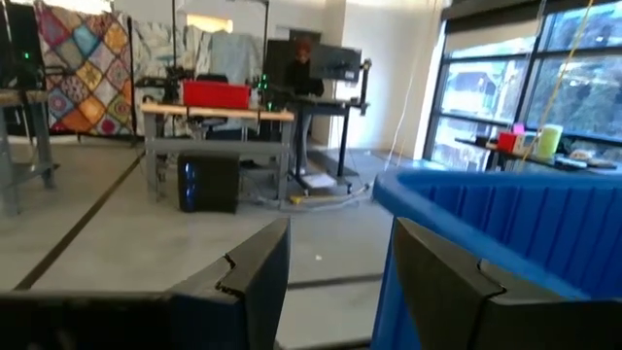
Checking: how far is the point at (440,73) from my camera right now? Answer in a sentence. Looking through the camera, the point at (440,73) is about 5.03 metres away.
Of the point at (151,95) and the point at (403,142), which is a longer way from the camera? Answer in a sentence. Between the point at (403,142) and the point at (151,95), the one that lies farther from the camera is the point at (403,142).
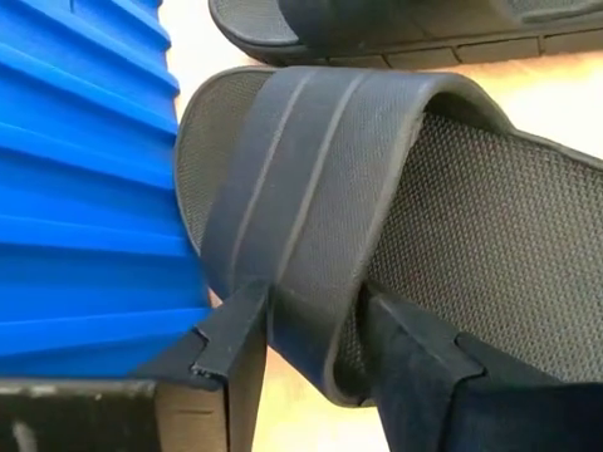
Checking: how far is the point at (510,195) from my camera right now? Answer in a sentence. Looking through the camera, the point at (510,195) is about 0.12 metres away.
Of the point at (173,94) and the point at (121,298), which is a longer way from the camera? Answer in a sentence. Between the point at (121,298) and the point at (173,94), the one that lies farther from the camera is the point at (173,94).
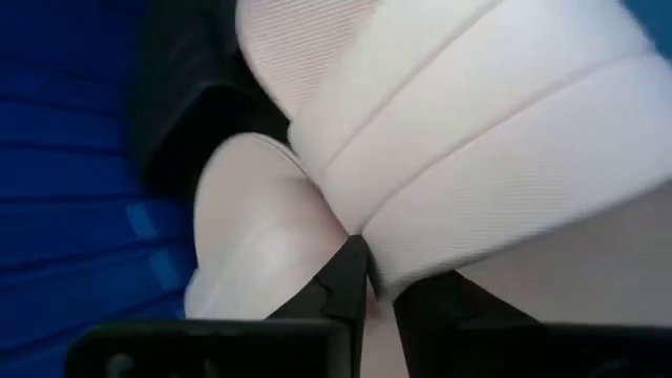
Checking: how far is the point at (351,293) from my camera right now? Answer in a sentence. Looking through the camera, the point at (351,293) is about 0.07 metres away.
